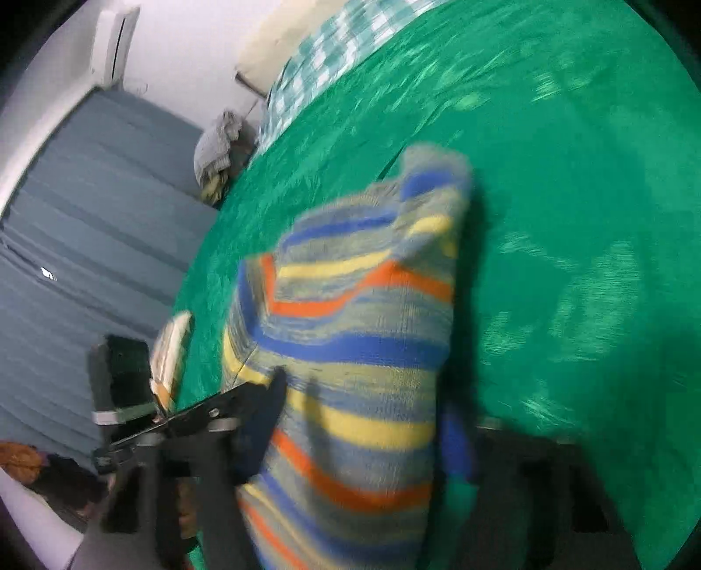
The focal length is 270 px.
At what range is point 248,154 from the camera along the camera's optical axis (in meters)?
1.83

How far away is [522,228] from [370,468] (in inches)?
3.78

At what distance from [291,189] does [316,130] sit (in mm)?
164

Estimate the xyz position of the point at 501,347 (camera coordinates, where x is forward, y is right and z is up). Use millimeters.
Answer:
(75, 46, -15)

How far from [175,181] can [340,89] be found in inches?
77.35

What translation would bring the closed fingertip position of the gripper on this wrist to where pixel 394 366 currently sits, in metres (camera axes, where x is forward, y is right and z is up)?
(-0.050, 0.011, 0.017)

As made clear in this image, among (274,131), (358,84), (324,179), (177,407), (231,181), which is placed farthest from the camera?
(231,181)

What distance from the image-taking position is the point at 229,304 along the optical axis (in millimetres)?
333

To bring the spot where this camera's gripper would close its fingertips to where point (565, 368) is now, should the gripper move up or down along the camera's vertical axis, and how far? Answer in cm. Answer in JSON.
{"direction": "up", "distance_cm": 1.7}

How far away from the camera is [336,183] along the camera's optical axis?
0.732 feet

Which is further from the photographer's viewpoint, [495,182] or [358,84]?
[358,84]

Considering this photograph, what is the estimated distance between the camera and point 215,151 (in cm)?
160.8

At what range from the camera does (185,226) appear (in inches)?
63.85

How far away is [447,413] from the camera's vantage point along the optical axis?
78 millimetres

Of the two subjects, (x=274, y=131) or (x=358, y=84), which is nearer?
(x=358, y=84)

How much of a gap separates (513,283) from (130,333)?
2065 mm

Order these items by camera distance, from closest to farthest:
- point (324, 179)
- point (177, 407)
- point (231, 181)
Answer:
point (324, 179) < point (177, 407) < point (231, 181)

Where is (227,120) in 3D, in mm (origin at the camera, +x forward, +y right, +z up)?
(1576, -992, 1403)

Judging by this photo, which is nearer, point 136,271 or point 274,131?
point 274,131

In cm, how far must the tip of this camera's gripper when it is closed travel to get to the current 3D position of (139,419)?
19.5

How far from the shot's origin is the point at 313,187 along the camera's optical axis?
10.32 inches

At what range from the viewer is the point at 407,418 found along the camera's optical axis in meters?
0.07

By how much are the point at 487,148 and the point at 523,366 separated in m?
0.10

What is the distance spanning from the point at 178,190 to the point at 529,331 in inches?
94.59

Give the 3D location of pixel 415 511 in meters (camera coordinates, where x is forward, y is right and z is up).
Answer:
(0.067, 0.020, -0.070)

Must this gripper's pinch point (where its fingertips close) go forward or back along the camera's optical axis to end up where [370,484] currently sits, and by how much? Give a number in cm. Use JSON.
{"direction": "back", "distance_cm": 6.0}

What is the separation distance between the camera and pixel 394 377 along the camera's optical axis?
0.256 ft
